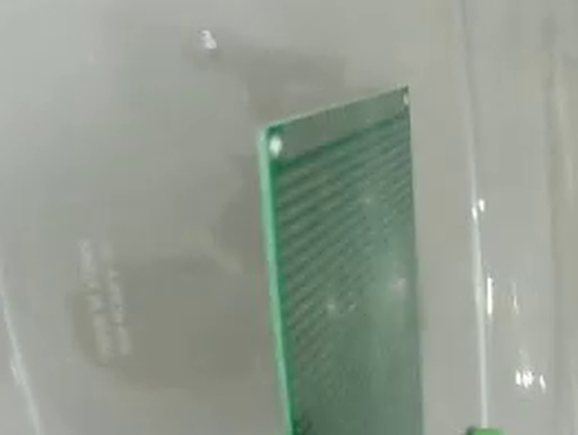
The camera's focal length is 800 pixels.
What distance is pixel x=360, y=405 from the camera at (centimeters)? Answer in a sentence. In this image, the depth of pixel x=360, y=405 is roughly 13.9 cm.
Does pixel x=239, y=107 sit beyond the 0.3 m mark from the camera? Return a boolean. false
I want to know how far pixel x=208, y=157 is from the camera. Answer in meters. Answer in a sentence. Pixel x=208, y=157 has a depth from the camera of 0.180 m.
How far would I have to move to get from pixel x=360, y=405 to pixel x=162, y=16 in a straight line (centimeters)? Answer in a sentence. In the real scene, pixel x=360, y=405 and pixel x=162, y=16 are separated by 9.6 cm, point to point.
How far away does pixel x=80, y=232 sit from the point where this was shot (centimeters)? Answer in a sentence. The distance between the lens and pixel x=80, y=232 is 18.3 cm.
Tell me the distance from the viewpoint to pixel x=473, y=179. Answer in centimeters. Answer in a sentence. The estimated depth of pixel x=473, y=179 from the camera is 18.5 cm.
